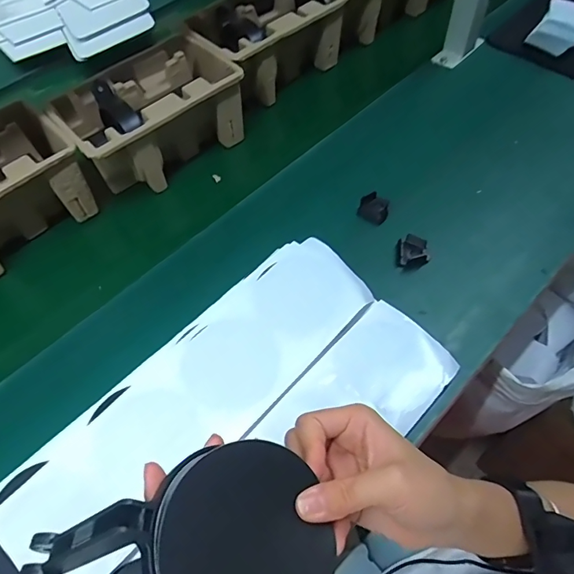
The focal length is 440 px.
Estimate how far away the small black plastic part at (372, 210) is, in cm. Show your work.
Opposite edges: (360, 200), (388, 214)
Actual span ~ 3.9 cm
Apparent span = sqrt((388 - 360)**2 + (214 - 200)**2) = 31 px
Depth = focal length * actual span / apparent span = 440 * 3.9 / 31 = 55.4 cm
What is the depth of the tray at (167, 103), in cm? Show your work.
Opposite edges: (85, 156), (242, 70)
Actual span ~ 24.6 cm
Apparent span = sqrt((242 - 85)**2 + (156 - 70)**2) = 179 px
Depth = focal length * actual span / apparent span = 440 * 24.6 / 179 = 60.5 cm
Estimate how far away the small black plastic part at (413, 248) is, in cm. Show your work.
Opposite edges: (410, 233), (410, 266)
Actual span ~ 3.9 cm
Apparent span = 266 - 233 = 33 px
Depth = focal length * actual span / apparent span = 440 * 3.9 / 33 = 52.0 cm
